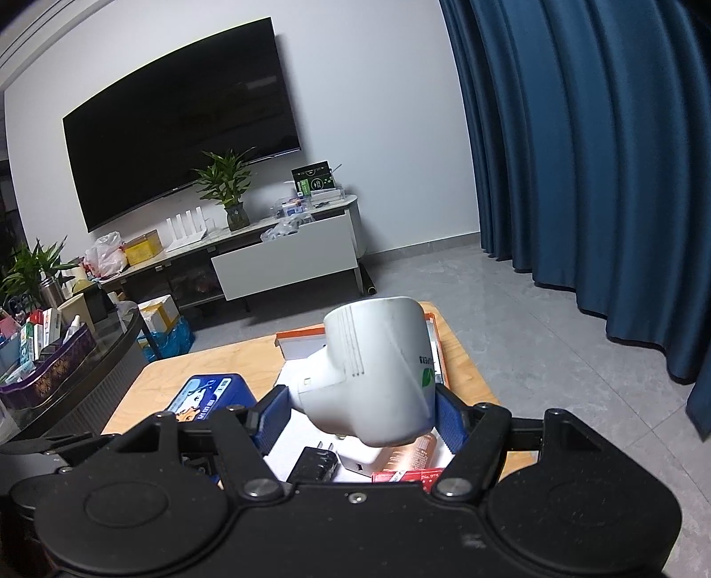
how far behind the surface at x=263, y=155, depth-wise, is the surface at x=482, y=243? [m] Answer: approx. 0.24 m
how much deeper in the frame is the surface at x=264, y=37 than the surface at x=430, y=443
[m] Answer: approx. 0.94 m
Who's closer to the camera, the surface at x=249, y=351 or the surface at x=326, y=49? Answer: the surface at x=249, y=351
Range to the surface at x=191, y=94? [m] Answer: approx. 1.30 m
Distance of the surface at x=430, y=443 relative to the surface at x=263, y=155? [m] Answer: approx. 1.64 m
